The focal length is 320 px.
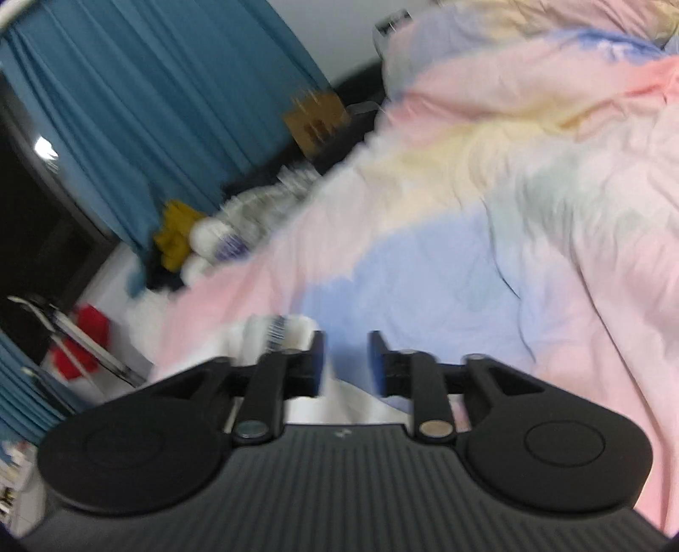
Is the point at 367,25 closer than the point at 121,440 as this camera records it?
No

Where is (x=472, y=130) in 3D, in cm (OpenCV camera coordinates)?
(23.0, -24.4, 50.6)

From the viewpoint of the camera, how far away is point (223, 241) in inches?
42.06

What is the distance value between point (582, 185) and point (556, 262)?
0.100 m

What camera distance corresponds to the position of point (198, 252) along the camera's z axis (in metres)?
1.097

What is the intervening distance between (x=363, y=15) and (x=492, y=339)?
5.335 feet

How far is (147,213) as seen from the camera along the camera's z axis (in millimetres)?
1306

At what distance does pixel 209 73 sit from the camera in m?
1.388

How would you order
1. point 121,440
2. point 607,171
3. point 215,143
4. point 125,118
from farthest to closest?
point 215,143
point 125,118
point 607,171
point 121,440

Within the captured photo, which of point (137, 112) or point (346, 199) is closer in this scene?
point (346, 199)

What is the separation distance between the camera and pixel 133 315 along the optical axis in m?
1.148

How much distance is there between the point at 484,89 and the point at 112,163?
61.72 inches

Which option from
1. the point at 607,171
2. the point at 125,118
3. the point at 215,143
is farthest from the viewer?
the point at 215,143

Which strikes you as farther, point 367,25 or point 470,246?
point 367,25

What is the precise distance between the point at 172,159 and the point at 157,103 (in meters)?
0.330

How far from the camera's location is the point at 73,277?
51.06 inches

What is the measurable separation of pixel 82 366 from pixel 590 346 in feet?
5.748

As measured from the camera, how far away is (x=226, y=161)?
1.564 metres

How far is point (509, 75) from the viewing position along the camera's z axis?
44.5cm

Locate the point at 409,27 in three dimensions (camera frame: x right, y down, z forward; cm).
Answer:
(19.6, -71.9, 75.0)

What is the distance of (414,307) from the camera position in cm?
34.6

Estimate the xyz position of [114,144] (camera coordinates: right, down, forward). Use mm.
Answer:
(-1144, -595, 1176)

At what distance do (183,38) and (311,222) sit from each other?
1579mm
